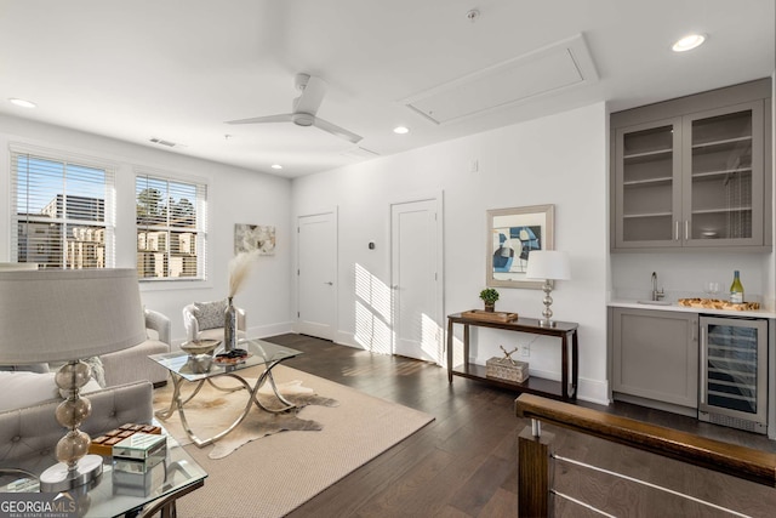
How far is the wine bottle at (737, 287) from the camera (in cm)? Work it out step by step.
Edges: (737, 270), (737, 304)
Real size: about 29.0 cm
Apparent size = 304 - 270 = 34 px
Focal length: about 350 px
Distance = focal length * real size / apparent size = 350 * 29.0 / 34 = 298.5 cm
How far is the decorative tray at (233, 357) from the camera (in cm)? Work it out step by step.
Edges: (214, 360), (248, 354)
Real size: about 27.4 cm
Apparent size = sqrt((248 - 214)^2 + (360 - 354)^2) = 35 px
Distance = focal length * real size / apparent size = 350 * 27.4 / 35 = 274.0 cm
